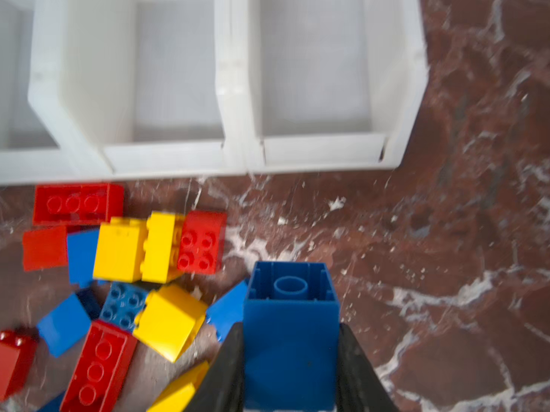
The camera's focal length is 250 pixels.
With the blue cube @ (292,308) as the reference, the yellow cube @ (169,320) lies to the left in the picture.
The way the small yellow lego @ (122,235) must go, vertically in the frame, to land at the yellow cube @ (169,320) is down.
To place the small yellow lego @ (122,235) at the blue cube @ (292,308), the robot would have to move it horizontally to the right in the image.
